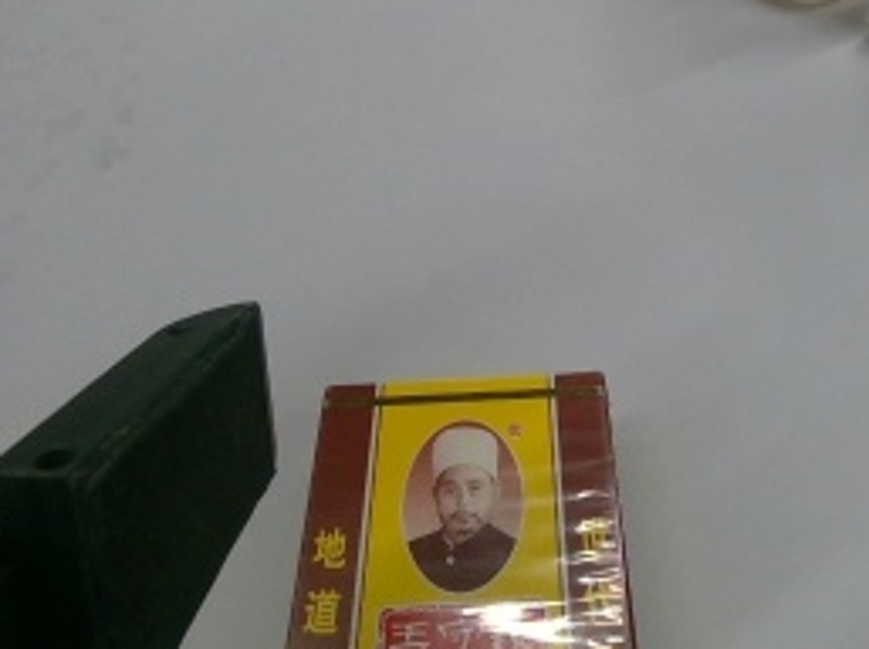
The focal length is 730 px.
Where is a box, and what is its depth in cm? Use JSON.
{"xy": [461, 586], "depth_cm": 12.6}
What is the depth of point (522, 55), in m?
0.265
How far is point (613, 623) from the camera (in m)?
0.120
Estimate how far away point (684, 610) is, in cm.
14.3
